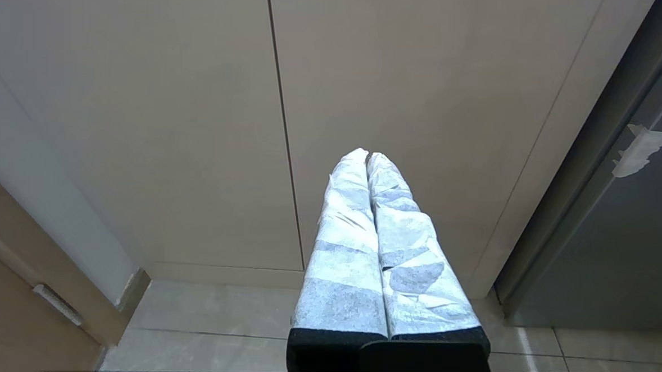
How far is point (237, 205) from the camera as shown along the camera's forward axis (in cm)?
83.0

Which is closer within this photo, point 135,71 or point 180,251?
point 135,71

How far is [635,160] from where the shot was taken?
56.0 centimetres

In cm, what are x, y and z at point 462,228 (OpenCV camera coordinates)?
(29.9, 9.6, 84.0)

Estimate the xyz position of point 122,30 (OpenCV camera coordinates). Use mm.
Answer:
(-309, -231, 544)

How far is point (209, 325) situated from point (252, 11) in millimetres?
841

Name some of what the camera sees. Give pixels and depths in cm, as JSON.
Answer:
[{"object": "cabinet doors", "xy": [423, 91], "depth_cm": 59.2}]

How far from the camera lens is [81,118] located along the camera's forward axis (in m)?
0.667

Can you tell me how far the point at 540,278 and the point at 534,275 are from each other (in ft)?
0.053

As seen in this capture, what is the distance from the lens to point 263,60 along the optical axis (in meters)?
0.568

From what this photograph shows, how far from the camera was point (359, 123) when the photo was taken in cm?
64.7

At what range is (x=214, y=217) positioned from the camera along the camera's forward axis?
2.839 feet

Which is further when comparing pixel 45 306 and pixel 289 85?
pixel 45 306

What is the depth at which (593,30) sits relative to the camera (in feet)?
1.664

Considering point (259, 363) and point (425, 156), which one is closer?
point (425, 156)

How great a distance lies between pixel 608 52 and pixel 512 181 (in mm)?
273

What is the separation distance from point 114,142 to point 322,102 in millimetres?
414

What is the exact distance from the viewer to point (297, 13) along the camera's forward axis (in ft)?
1.684
